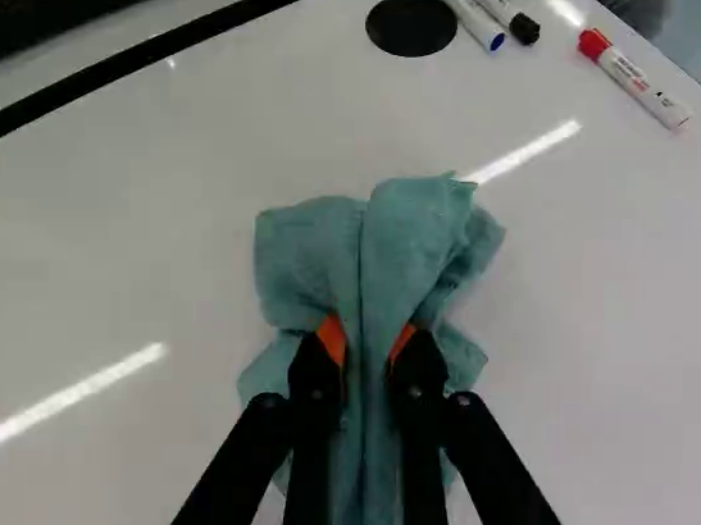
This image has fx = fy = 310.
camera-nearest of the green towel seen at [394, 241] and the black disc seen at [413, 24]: the green towel
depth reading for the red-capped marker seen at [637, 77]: 10.0 inches
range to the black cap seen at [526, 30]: 11.0 inches
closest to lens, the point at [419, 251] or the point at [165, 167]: the point at [419, 251]
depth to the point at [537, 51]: 11.3 inches
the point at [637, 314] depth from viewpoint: 7.9 inches
